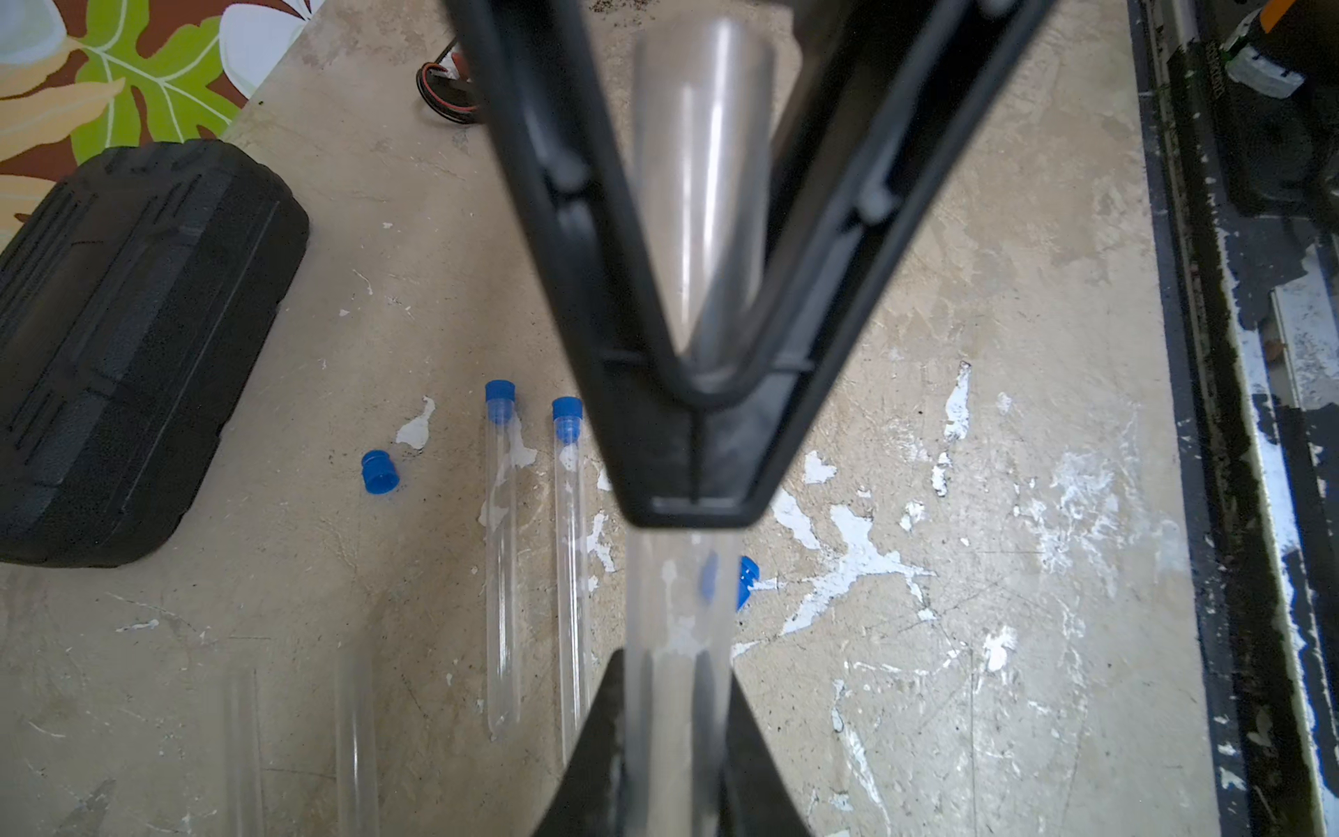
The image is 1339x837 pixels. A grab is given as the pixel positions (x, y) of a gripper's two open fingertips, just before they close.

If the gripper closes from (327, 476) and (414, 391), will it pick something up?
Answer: No

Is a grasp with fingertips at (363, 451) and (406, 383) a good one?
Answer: No

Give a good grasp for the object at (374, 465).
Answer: [[361, 512], [403, 437]]

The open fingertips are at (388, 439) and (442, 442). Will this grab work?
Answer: No

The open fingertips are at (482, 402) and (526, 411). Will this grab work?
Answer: Yes

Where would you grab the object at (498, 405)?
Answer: [[475, 408], [533, 407]]

